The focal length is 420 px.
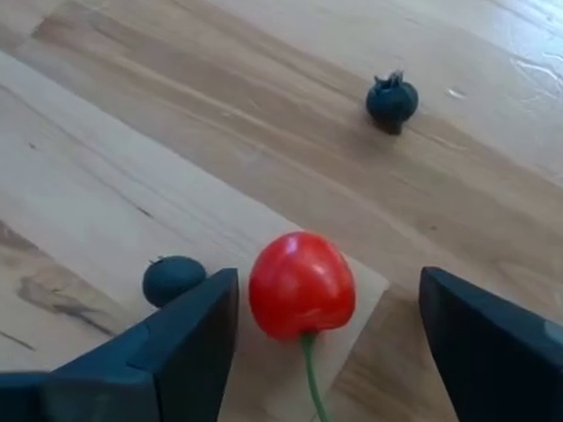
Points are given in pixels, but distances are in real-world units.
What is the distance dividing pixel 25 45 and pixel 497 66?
0.157 meters

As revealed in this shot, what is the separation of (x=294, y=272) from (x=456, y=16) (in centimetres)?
10.9

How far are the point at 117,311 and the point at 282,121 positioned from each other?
73 millimetres

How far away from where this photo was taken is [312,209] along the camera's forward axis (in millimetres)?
121

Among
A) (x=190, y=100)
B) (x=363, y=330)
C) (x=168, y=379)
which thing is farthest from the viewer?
(x=190, y=100)

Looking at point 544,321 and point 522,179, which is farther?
point 522,179

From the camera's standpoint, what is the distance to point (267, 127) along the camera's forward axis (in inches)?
5.11

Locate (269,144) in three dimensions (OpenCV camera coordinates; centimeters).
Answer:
(-0.3, -2.0, 12.8)

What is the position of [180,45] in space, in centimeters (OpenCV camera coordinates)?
(-3.4, -5.5, 14.1)

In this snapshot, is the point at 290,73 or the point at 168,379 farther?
the point at 290,73

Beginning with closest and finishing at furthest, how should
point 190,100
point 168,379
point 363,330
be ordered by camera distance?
point 168,379, point 363,330, point 190,100

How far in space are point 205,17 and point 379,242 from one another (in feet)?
0.317

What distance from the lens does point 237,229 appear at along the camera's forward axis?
0.120 meters

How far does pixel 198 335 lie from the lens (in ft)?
0.241

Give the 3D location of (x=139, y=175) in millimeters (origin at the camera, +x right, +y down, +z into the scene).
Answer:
(-42, -11, 126)

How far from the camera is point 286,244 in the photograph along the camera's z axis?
10.0cm

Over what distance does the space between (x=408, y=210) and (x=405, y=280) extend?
0.067ft

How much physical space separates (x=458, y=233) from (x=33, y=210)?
123mm

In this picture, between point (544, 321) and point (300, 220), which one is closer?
point (544, 321)

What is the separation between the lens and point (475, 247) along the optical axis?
115mm

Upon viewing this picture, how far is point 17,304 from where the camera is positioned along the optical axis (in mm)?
115

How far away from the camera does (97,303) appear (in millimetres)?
114

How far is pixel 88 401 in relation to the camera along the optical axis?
43mm
